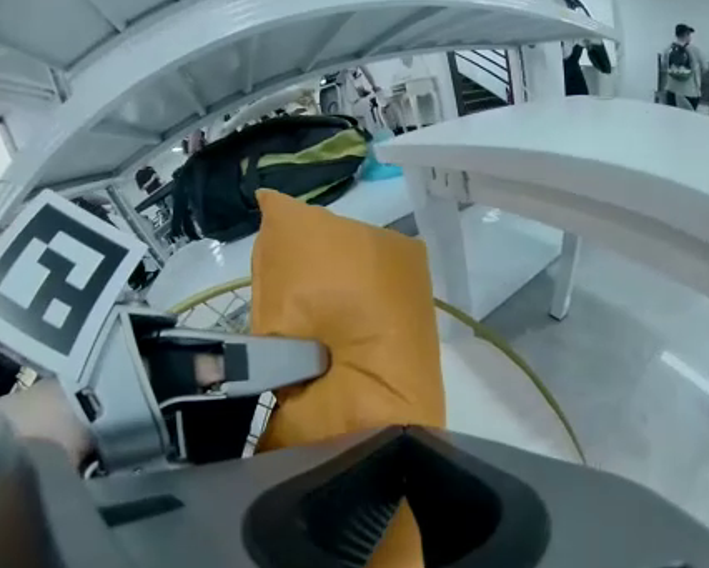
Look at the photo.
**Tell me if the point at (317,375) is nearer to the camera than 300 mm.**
yep

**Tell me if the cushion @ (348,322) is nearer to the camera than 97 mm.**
nope

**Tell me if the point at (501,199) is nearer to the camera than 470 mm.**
yep

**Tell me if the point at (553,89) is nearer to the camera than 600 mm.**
nope

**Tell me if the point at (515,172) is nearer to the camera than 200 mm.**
yep

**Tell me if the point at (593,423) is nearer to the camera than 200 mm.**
nope

